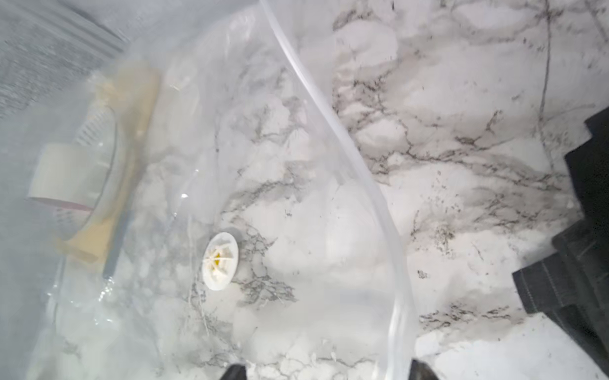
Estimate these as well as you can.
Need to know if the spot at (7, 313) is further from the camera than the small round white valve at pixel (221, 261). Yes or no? yes
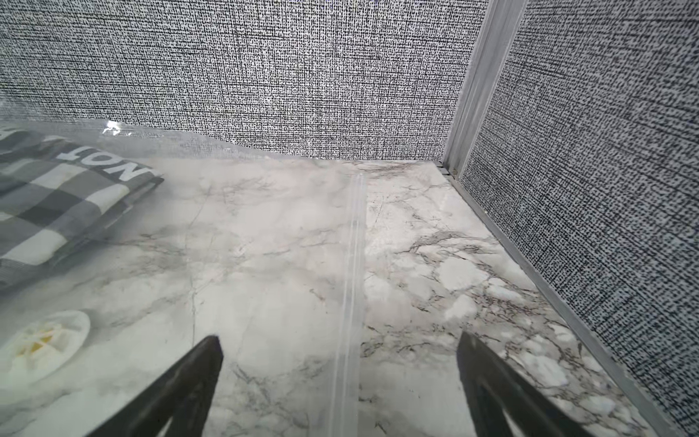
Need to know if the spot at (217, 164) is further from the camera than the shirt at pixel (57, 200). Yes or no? yes
